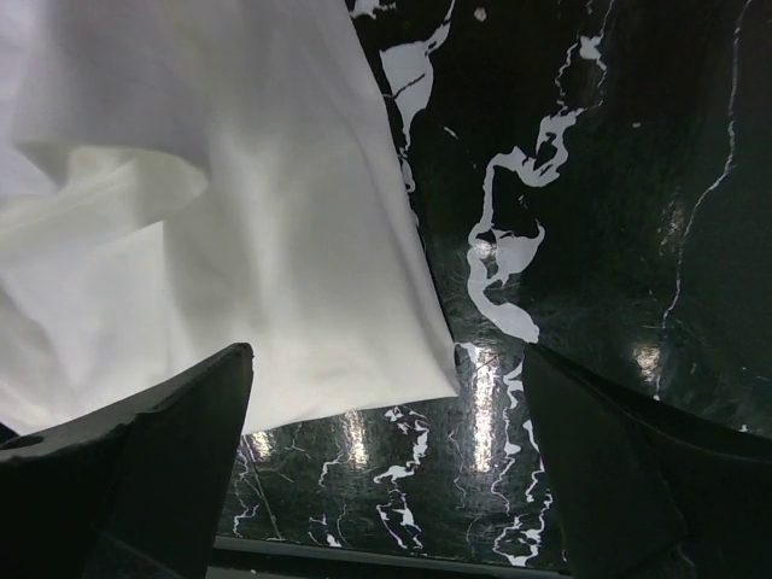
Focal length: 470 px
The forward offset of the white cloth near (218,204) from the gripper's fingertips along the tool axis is 2.8 centimetres.
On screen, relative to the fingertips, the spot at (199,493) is lower.
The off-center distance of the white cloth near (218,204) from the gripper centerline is 4.9 centimetres to the left.
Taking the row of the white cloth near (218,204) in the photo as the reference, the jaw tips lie below it.
